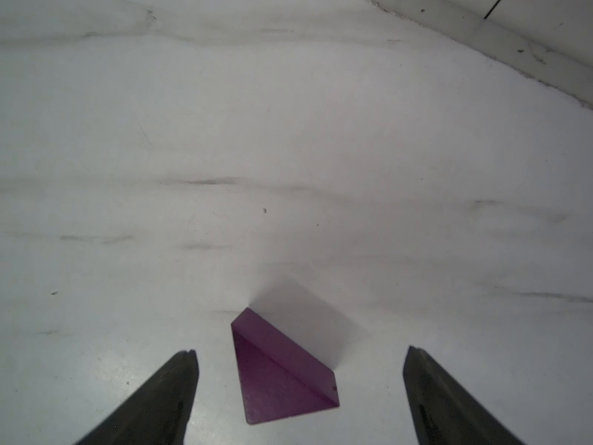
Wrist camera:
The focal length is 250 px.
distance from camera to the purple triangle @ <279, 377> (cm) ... 11.0
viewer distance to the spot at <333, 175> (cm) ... 14.5
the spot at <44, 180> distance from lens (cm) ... 15.5
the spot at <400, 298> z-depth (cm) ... 13.7
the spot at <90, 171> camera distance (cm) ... 15.4
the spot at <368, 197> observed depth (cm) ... 14.3
